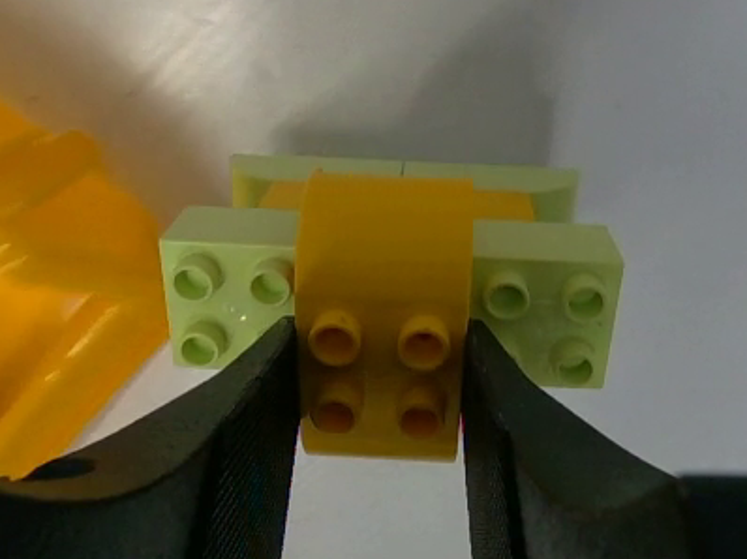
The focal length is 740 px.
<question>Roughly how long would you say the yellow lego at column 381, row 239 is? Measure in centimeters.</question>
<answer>About 5.5cm.</answer>
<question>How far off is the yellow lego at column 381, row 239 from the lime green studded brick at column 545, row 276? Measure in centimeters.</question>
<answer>About 3.6cm.</answer>
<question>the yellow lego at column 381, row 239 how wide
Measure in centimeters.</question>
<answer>About 3.1cm.</answer>
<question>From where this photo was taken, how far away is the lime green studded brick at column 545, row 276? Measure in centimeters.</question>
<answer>About 14.6cm.</answer>
